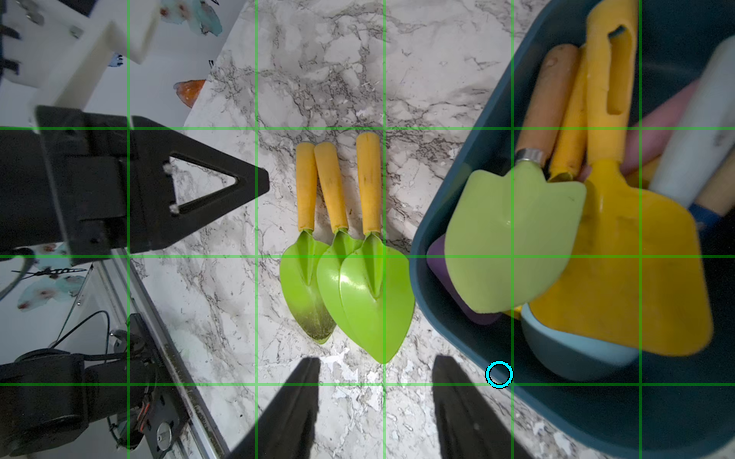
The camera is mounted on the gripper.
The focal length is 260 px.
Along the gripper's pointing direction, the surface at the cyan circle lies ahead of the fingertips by 3 cm.
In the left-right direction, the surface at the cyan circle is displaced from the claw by 7 cm right.
